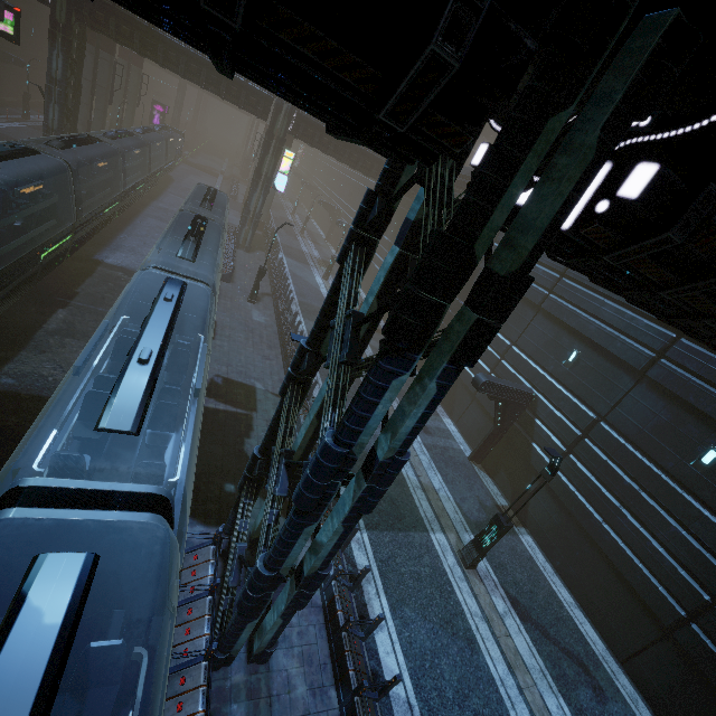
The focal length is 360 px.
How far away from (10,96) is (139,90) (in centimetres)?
1646

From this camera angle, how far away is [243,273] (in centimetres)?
2744

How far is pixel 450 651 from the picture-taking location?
10.2 meters

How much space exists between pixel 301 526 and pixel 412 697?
6912mm

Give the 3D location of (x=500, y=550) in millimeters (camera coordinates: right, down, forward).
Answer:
(5771, 7808, 14484)

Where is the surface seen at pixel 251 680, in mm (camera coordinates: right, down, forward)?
(-2311, 6980, 7742)

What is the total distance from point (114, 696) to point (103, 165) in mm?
24462

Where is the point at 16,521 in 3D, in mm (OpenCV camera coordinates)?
(-4076, 1955, 4270)

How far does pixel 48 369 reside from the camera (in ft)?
44.4

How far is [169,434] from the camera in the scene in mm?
7602

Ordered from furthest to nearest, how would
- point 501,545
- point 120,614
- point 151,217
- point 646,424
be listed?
point 151,217 > point 501,545 > point 646,424 > point 120,614

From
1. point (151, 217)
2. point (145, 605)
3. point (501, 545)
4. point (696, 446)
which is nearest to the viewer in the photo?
point (145, 605)

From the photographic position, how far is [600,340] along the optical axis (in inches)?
604

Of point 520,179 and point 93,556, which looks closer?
point 520,179

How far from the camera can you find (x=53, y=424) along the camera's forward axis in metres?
11.8

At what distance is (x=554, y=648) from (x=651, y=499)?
6.05 meters

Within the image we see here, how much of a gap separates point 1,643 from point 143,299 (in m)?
9.89

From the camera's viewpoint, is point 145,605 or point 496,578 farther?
point 496,578

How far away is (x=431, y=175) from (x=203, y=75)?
2859cm

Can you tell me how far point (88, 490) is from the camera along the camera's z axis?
4.87 meters

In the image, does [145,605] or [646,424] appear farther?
[646,424]

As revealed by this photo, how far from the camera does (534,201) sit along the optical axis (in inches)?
151

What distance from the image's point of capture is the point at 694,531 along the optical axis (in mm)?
11391
